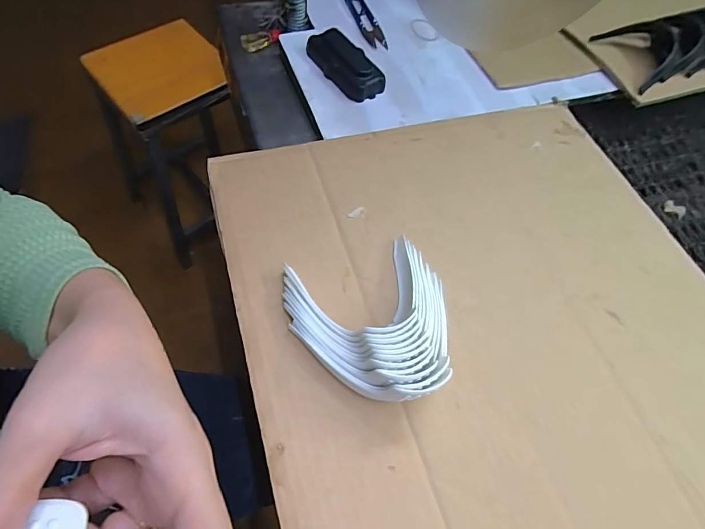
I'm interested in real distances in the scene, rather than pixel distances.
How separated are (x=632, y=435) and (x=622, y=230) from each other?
7.18 inches

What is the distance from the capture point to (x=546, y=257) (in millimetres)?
372

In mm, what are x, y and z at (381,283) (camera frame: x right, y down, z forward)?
(22, 15, 339)

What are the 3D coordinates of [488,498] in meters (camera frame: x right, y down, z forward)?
(0.083, 0.146, 0.272)

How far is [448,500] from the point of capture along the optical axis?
268mm

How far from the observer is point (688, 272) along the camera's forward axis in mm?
390

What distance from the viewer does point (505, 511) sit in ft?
0.885

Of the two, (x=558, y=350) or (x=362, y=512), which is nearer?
(x=362, y=512)

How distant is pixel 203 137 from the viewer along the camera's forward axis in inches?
52.47

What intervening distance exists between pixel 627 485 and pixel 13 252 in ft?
1.337

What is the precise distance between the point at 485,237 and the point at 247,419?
30.0 cm

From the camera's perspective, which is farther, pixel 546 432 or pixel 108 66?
pixel 108 66

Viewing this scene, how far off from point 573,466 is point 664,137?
0.536 m

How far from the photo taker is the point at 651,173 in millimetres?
594

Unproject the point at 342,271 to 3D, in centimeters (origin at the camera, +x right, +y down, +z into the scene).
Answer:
(-0.9, 0.5, 34.0)

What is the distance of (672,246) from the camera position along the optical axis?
0.400 m

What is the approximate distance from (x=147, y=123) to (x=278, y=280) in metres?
0.697

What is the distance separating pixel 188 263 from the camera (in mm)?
1293

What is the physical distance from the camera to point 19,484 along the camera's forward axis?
4.96 inches

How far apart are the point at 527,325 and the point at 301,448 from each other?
0.195m

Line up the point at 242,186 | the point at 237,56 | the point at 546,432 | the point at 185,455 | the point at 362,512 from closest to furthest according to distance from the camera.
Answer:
the point at 185,455
the point at 362,512
the point at 546,432
the point at 242,186
the point at 237,56

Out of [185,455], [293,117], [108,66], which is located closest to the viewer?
[185,455]

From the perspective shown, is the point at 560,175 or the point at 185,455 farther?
the point at 560,175
